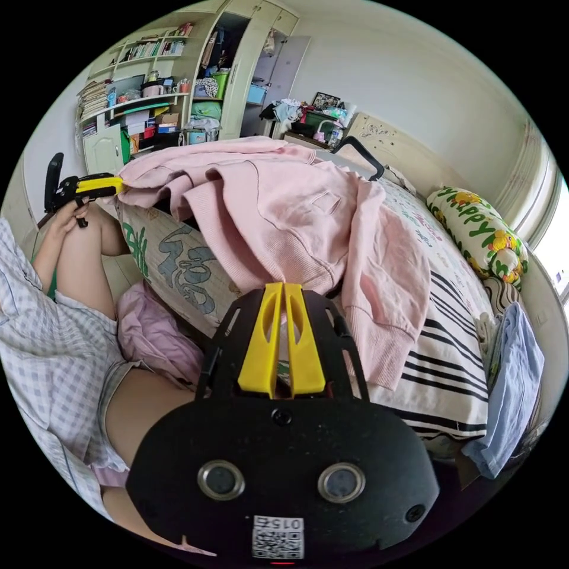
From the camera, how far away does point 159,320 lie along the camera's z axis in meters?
0.42

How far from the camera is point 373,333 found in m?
0.19

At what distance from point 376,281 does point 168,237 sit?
1.130 feet

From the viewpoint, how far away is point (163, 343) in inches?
14.66

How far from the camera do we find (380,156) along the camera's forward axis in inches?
57.79

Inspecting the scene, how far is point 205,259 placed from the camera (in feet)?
0.74

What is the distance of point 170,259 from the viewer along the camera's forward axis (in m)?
0.26

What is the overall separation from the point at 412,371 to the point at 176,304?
46.6 cm

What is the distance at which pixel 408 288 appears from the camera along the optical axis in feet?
0.76

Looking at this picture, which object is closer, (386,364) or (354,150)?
(386,364)

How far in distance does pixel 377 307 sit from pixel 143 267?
48.8cm

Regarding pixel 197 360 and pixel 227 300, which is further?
pixel 197 360

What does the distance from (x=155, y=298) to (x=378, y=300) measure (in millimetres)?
630

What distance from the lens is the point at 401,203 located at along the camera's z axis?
0.76 metres

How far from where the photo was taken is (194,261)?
0.772ft

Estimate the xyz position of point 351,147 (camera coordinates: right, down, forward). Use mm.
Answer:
(663, -1355, 1210)

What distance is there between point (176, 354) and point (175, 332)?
0.08 m

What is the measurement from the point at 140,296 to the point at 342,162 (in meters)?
1.42

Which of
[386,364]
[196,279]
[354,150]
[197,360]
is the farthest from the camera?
[354,150]

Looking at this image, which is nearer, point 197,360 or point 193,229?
point 193,229

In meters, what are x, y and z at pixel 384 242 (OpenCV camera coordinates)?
(0.220, -0.097, 0.316)

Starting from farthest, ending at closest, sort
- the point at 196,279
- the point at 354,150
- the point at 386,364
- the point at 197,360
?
the point at 354,150
the point at 197,360
the point at 196,279
the point at 386,364

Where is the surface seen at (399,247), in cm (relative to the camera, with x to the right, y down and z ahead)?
(24.0, -8.3, 29.1)
